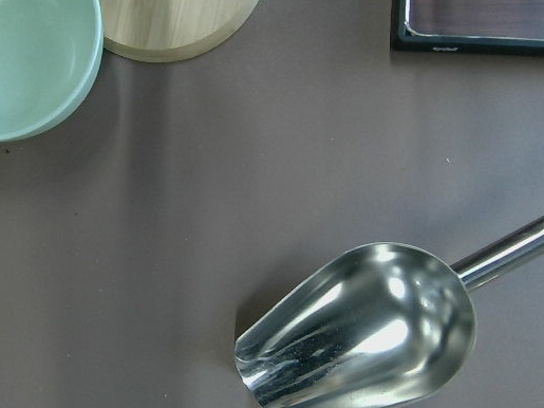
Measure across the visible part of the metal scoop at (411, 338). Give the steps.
Real span ≈ 9.3 cm
Opposite edges: (380, 243), (430, 393)
Apparent span = √((430 − 380)² + (393 − 243)²) = 158 px
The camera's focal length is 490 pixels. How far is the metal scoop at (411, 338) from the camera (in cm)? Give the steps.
Depth = focal length × real span ÷ apparent span = 490 × 9.3 ÷ 158 = 28.8 cm
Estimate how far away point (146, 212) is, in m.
0.335
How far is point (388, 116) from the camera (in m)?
0.331
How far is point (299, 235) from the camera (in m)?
0.331
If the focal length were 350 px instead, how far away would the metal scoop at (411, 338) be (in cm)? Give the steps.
Depth = focal length × real span ÷ apparent span = 350 × 9.3 ÷ 158 = 20.6 cm
